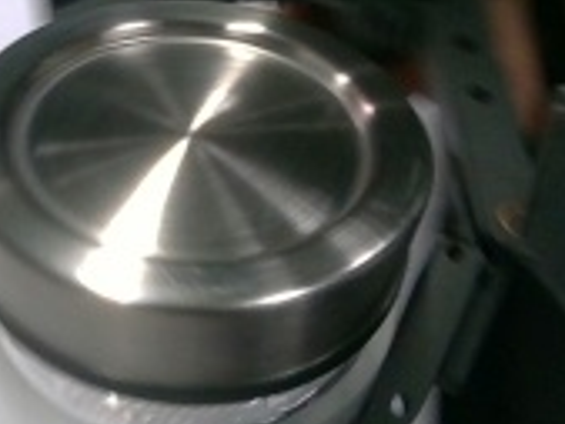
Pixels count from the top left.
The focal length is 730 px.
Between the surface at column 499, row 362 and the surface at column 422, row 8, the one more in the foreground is the surface at column 422, row 8.
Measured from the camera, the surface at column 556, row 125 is 3.4 inches away.
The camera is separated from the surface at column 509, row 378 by 11.8 inches.
